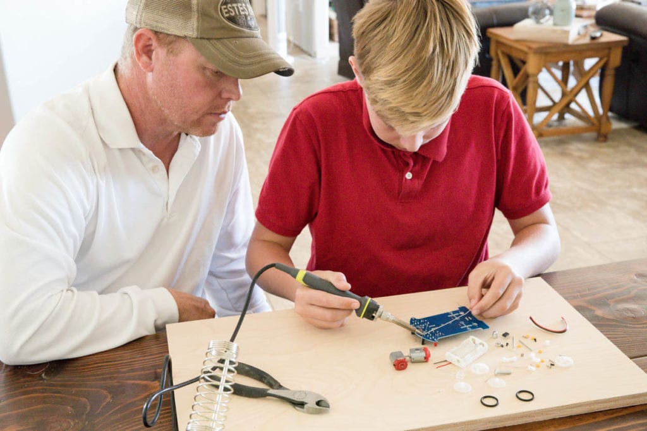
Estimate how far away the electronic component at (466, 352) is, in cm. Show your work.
Opposite edges: (450, 363), (483, 340)
Physical size across the view ≈ 6.3 cm
Size in the image = √((483 - 450)² + (363 - 340)²) = 40 px
Focal length ≈ 700 px
Distance from the camera = focal length · physical size / size in the image = 700 · 6.3 / 40 = 110.2 cm
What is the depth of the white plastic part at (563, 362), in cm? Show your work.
Opposite edges: (554, 359), (573, 363)
Physical size across the view ≈ 3.1 cm
Size in the image = √((573 - 554)² + (363 - 359)²) = 19 px
Distance from the camera = focal length · physical size / size in the image = 700 · 3.1 / 19 = 114.2 cm
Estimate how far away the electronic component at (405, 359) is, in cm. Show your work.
Opposite edges: (390, 362), (430, 355)
Physical size across the view ≈ 6.4 cm
Size in the image = √((430 - 390)² + (362 - 355)²) = 41 px
Distance from the camera = focal length · physical size / size in the image = 700 · 6.4 / 41 = 109.3 cm
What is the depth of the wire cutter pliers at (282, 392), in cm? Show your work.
Opposite edges: (233, 384), (330, 408)
Physical size across the view ≈ 14.4 cm
Size in the image = √((330 - 233)² + (408 - 384)²) = 100 px
Distance from the camera = focal length · physical size / size in the image = 700 · 14.4 / 100 = 100.8 cm
